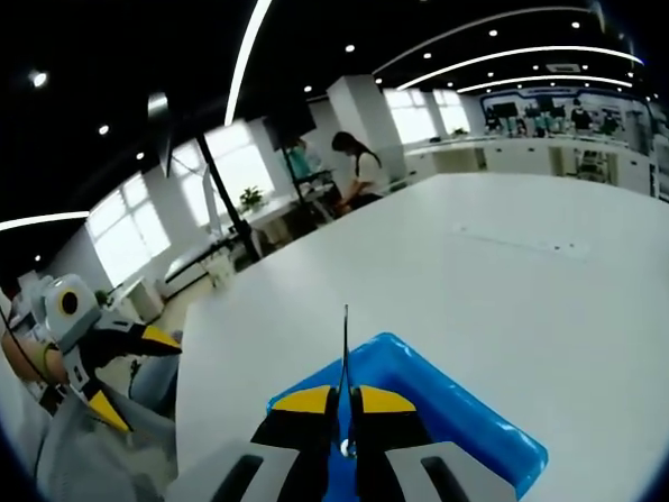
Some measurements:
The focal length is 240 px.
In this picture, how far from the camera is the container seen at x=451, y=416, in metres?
About 0.121 m
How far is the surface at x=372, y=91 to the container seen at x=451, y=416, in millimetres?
About 4600 mm
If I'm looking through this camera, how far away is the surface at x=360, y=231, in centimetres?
About 62.3 cm
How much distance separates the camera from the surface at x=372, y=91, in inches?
About 139.4 in
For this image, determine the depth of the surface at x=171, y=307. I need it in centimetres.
About 308.7 cm
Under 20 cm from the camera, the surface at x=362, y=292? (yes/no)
No
